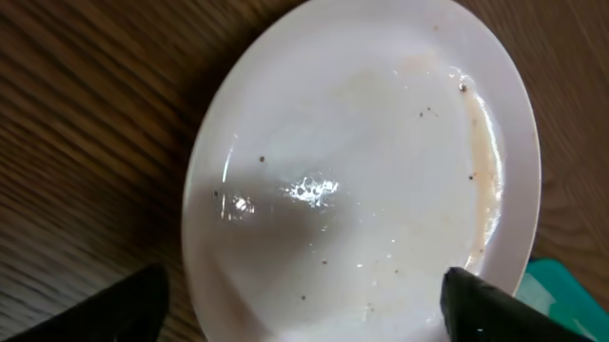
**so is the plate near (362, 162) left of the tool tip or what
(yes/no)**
No

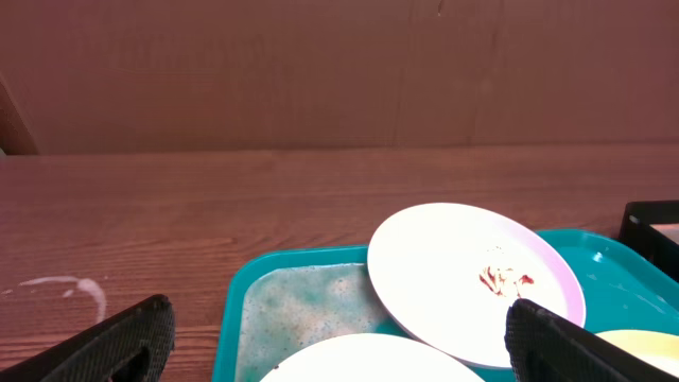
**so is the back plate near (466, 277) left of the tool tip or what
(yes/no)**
No

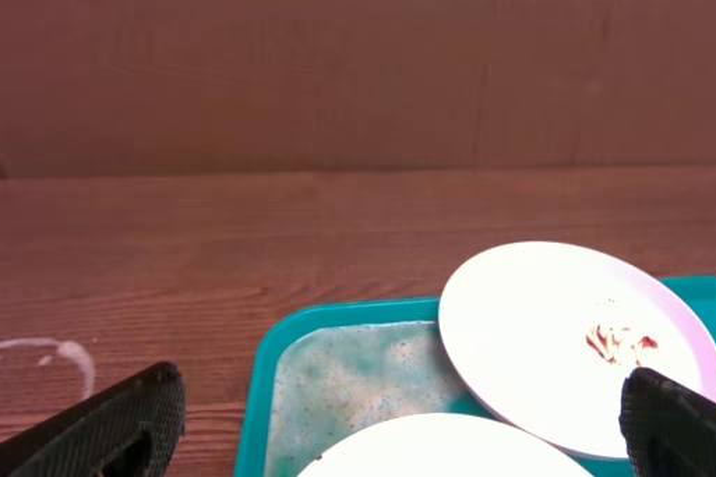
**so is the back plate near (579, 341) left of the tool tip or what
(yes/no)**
No

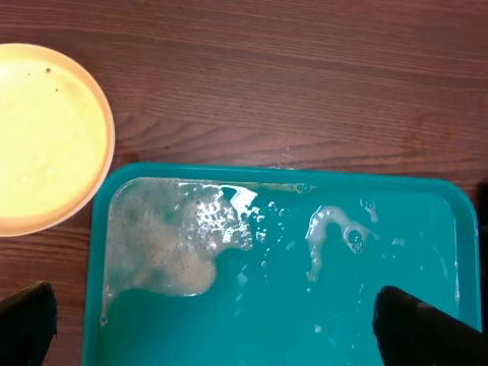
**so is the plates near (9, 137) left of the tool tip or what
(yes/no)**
Yes

